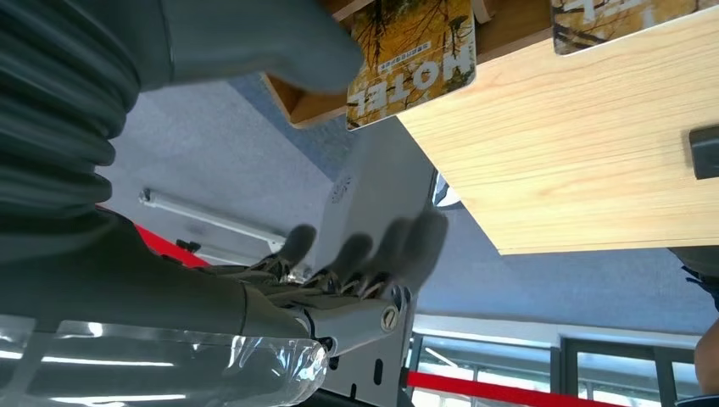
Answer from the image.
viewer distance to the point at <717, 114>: 23cm
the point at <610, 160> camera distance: 29cm
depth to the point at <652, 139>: 26cm
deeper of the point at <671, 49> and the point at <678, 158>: the point at <678, 158>
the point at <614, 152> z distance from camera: 28cm
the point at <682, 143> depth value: 26cm
